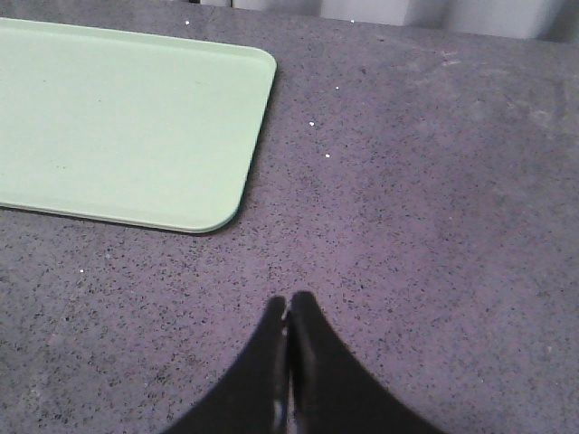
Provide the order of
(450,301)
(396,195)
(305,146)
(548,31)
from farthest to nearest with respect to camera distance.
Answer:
(548,31) → (305,146) → (396,195) → (450,301)

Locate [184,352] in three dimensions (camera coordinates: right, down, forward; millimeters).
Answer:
(-70, 100, 306)

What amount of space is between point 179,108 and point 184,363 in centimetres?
26.7

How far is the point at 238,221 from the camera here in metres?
0.378

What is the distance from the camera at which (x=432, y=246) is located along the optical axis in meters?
0.370

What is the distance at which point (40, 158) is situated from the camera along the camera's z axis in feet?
1.339

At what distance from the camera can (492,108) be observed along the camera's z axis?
488 millimetres

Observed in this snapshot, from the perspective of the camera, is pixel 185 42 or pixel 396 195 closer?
pixel 396 195

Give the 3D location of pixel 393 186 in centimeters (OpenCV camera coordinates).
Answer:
(9.8, -1.8, 41.1)

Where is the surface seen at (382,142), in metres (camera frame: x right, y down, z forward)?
(0.096, -0.064, 0.447)

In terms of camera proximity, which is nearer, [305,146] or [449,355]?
[449,355]

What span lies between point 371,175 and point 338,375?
13.90 inches

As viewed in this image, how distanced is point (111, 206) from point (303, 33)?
1.104ft

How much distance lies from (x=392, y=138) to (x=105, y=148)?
0.279 metres

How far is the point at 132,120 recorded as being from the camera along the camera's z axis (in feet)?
1.464

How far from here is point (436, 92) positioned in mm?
503

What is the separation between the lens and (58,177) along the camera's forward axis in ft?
1.296

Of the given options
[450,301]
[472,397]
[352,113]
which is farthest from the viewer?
[352,113]

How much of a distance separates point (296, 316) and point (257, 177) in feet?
1.034

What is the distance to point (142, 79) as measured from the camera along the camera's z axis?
48.8 centimetres

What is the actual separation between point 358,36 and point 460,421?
1.488 feet

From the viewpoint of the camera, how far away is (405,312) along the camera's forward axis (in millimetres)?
332

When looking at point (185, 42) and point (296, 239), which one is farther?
point (185, 42)
